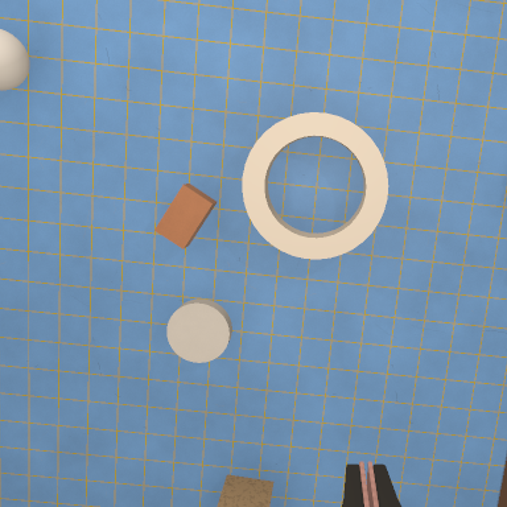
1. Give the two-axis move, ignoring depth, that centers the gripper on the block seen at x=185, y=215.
Left by 4.6 inches, then up by 1.2 inches.
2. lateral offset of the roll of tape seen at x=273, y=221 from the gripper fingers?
Left by 1.9 inches.
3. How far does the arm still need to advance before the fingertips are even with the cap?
11.8 inches.
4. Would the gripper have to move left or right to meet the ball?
Left.
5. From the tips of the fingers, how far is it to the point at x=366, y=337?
12.7 inches.
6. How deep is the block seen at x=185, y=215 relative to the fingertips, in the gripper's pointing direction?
11.6 inches.
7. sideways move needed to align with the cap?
Left by 4.3 inches.
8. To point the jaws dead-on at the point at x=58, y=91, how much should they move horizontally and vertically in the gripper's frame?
Left by 8.3 inches, then up by 4.8 inches.
